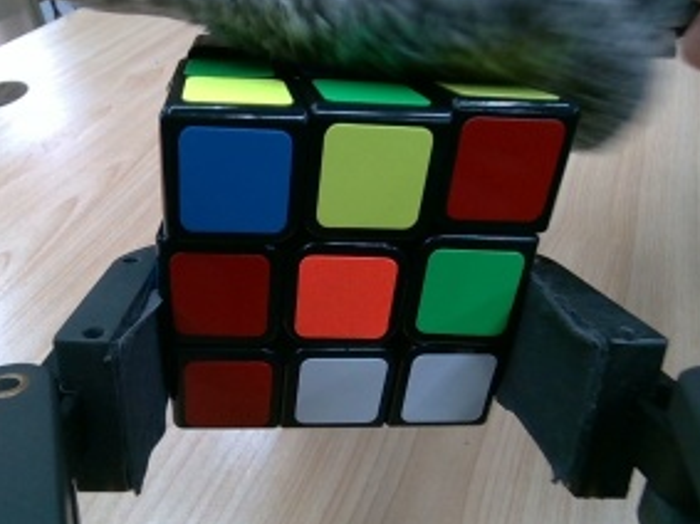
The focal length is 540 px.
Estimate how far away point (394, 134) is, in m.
0.074
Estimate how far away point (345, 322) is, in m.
0.088
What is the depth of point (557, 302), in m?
0.080
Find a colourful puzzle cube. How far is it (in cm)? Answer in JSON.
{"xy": [352, 245], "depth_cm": 8.2}
